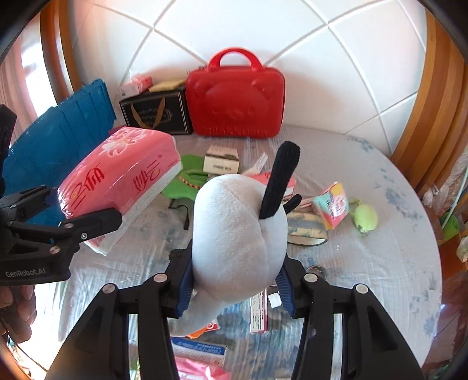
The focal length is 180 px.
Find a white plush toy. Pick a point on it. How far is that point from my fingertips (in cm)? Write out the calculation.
Where the fingertips would meet: at (235, 247), depth ≈ 12.9 cm
White plush toy: at (239, 215), depth ≈ 7.8 cm
Ahead = object depth - fingertip depth = 7.8 - 12.9 = -5.1 cm
Right of the fingertips ≈ 0.1 cm
Down from the fingertips ≈ -2.8 cm
Distance = √(ahead² + right² + down²) = √((-5.1)² + 0.1² + (-2.8)²) = 5.8 cm
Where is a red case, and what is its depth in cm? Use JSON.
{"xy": [230, 100], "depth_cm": 45.6}
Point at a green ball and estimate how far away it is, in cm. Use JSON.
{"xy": [364, 217], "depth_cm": 32.9}
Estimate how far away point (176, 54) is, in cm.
47.1
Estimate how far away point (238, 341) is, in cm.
22.9
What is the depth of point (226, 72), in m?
0.413
